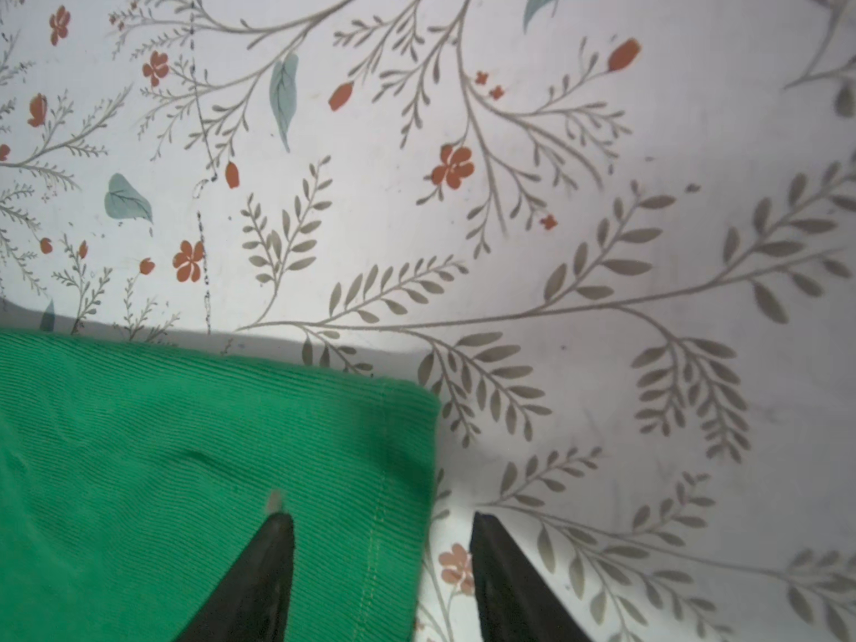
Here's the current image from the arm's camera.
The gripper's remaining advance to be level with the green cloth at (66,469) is 2.3 inches.
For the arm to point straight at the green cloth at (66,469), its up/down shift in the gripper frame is 1.6 inches down.
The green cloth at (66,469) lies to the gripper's left.
